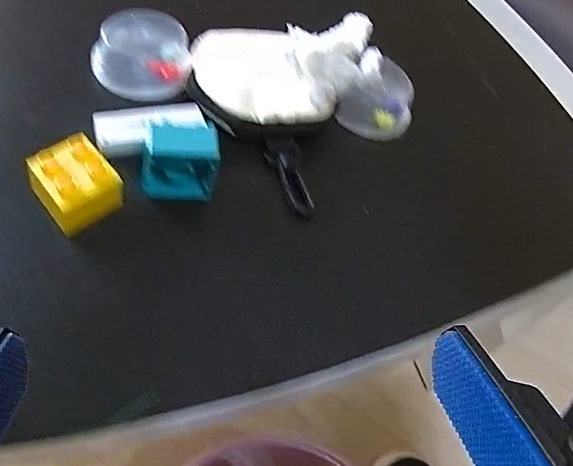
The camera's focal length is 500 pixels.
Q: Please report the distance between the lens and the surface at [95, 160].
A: The camera is 21.0 cm from the surface at [95, 160].
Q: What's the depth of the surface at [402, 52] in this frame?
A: The depth is 36.9 cm.
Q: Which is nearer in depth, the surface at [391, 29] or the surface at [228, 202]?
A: The surface at [228, 202] is in front.
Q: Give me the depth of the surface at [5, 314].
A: The surface at [5, 314] sits about 18.0 cm away.
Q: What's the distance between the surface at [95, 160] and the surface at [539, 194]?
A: I'd say 28.6 cm.
